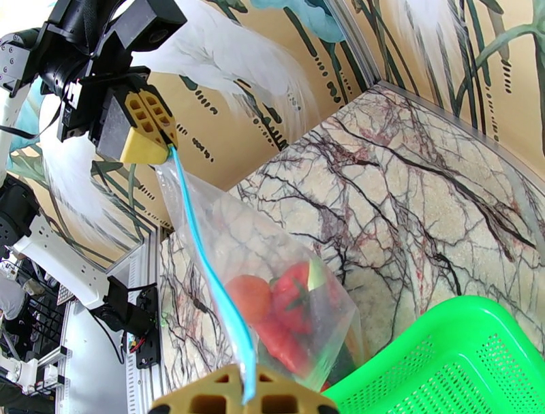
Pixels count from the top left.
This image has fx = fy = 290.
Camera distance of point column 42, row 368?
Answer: About 563 mm.
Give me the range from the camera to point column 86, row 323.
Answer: 617 mm from the camera.
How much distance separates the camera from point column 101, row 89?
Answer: Around 207 mm.
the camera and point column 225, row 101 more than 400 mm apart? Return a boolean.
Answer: true
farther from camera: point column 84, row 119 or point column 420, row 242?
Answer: It would be point column 420, row 242.
